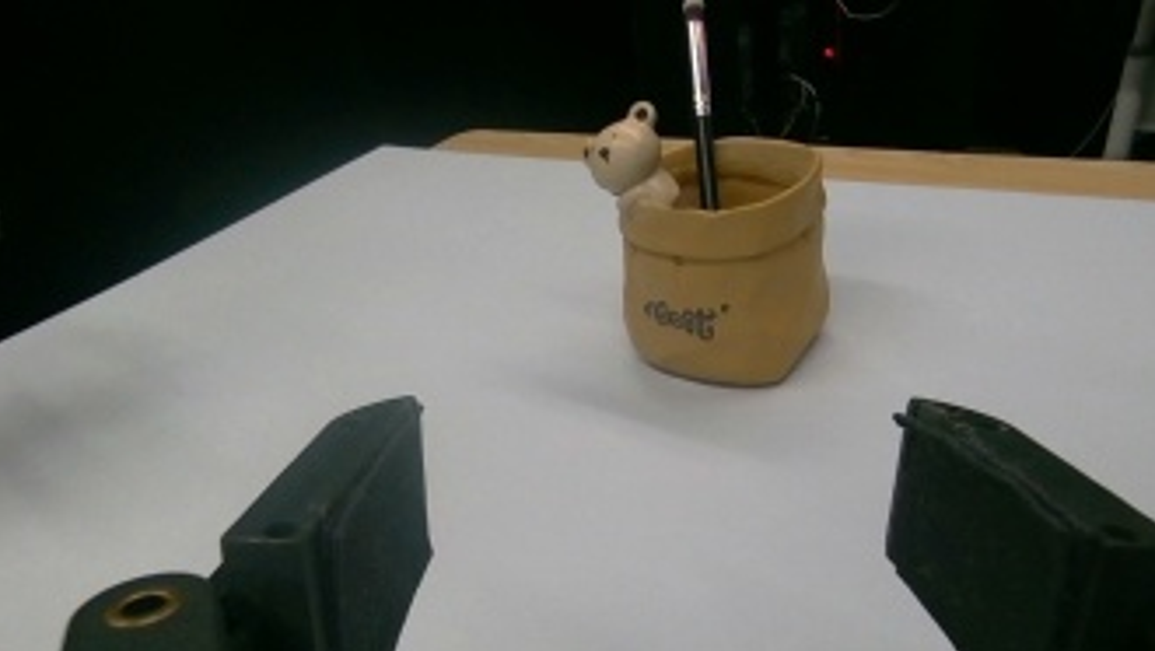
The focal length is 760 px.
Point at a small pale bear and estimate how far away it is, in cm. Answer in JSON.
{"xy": [624, 148], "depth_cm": 27.1}
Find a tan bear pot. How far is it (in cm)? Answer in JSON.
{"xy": [726, 271], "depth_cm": 27.3}
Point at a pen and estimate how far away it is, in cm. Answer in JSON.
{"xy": [694, 50], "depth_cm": 30.3}
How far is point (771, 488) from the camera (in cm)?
26.0
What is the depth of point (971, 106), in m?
1.531
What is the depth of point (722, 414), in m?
0.296
